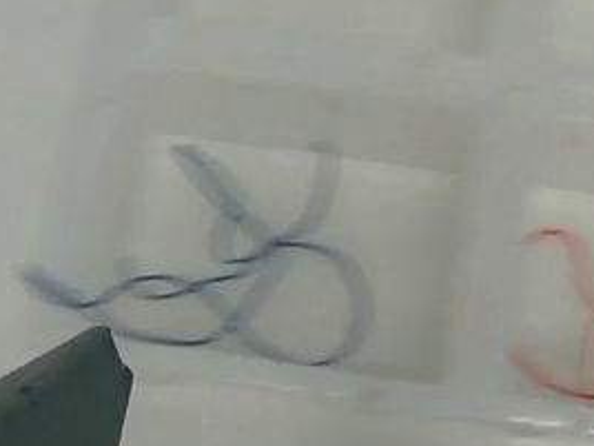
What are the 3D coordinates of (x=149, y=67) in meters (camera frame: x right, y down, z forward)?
(-0.055, -0.059, 0.337)

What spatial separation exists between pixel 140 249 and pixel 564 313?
18.5 cm

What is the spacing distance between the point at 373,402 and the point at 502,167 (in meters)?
0.119

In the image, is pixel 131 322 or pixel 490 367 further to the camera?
pixel 131 322

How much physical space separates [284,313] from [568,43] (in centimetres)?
18.1

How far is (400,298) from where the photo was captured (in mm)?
368

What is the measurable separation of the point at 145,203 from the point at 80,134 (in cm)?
4.9

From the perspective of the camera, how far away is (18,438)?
0.108 metres

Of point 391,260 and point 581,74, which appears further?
point 391,260

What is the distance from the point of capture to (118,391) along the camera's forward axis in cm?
14.8

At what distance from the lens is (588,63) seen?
390 mm

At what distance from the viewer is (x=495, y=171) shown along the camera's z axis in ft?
0.993

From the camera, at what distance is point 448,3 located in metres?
0.405

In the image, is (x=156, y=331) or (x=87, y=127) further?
(x=87, y=127)

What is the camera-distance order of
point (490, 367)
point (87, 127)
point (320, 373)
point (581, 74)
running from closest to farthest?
point (490, 367), point (581, 74), point (320, 373), point (87, 127)

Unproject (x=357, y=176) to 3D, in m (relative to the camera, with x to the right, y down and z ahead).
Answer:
(0.028, -0.021, 0.384)

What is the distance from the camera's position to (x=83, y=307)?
1.270ft

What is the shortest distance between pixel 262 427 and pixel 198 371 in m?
0.036

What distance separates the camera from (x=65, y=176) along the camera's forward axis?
1.328 feet

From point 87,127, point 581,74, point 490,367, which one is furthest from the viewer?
point 87,127

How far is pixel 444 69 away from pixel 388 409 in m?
0.142

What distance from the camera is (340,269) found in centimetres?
37.5

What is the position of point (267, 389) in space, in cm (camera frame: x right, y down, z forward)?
(-1.2, 7.1, 36.9)
